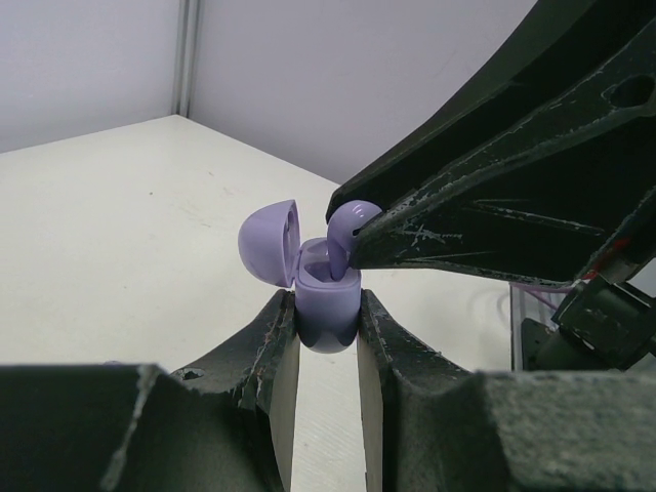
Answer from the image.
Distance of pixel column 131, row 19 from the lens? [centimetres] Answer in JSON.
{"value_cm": 64.7}
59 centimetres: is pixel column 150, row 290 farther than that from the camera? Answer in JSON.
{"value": false}
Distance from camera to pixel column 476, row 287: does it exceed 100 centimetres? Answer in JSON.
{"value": false}
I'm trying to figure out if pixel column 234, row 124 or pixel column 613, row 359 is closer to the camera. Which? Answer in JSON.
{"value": "pixel column 613, row 359"}
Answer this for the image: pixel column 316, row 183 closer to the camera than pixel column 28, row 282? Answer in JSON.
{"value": false}
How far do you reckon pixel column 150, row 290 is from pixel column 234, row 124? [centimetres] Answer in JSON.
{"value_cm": 51.2}
